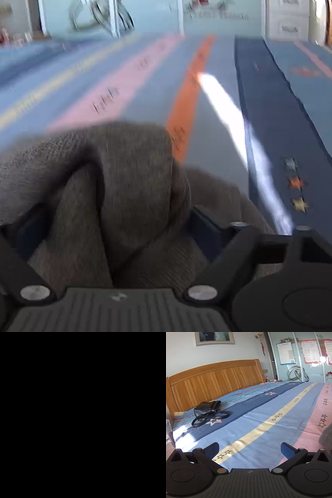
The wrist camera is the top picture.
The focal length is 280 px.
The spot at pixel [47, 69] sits 0.97m from the camera.
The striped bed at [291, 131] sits 0.52m from the camera.
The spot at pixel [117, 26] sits 2.26m from the camera.
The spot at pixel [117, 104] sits 0.65m from the camera.
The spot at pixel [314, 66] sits 0.91m from the camera.
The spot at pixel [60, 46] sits 1.34m from the camera.
